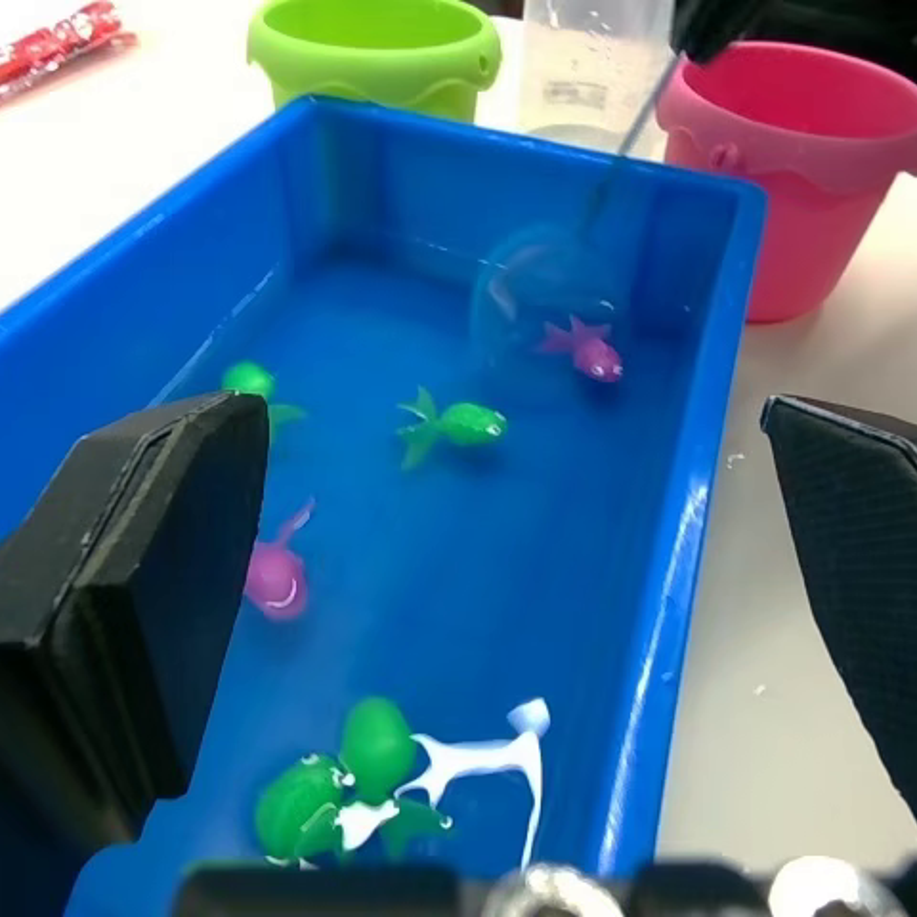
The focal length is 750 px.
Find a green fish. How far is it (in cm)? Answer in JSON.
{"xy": [467, 425], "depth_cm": 25.4}
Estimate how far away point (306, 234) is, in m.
0.32
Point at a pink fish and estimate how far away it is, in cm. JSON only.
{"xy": [595, 354], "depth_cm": 28.3}
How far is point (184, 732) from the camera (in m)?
0.07
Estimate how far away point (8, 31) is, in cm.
49.5
